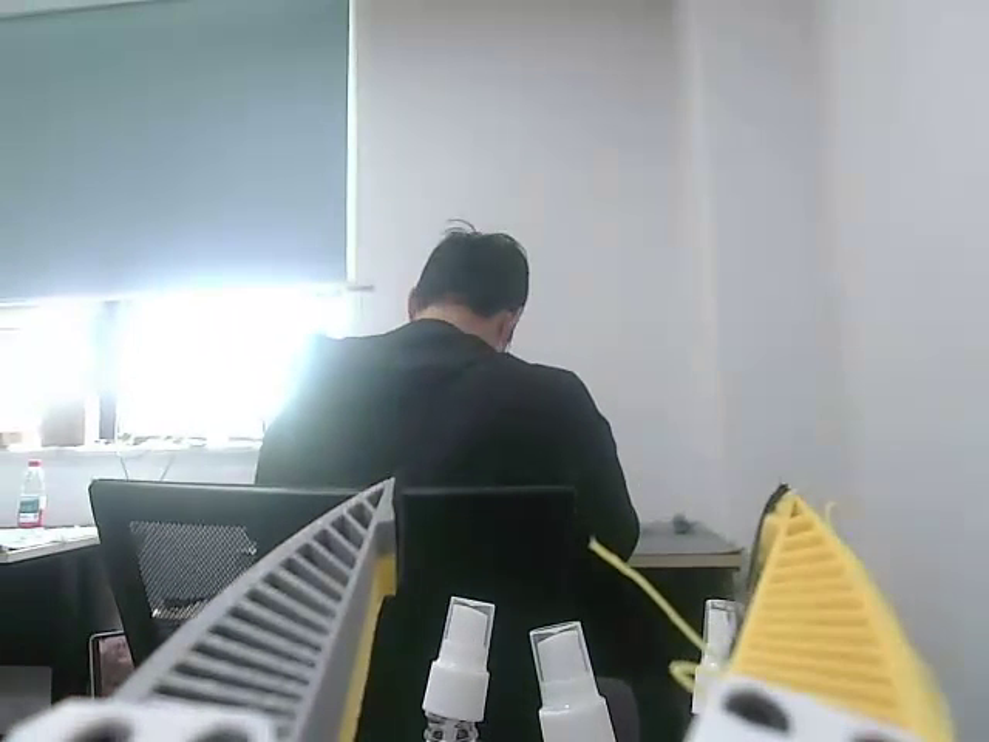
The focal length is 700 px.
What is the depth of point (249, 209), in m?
2.49
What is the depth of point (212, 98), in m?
2.59
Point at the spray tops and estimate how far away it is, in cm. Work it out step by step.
Location: (461, 640)
Opposite edges: (439, 656), (486, 662)
Span in the image = sqrt((486 - 439)^2 + (662 - 656)^2) = 47 px
Actual span ≈ 1.9 cm
Depth = focal length * actual span / span in the image = 700 * 1.9 / 47 = 28.3 cm
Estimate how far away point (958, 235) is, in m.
1.24
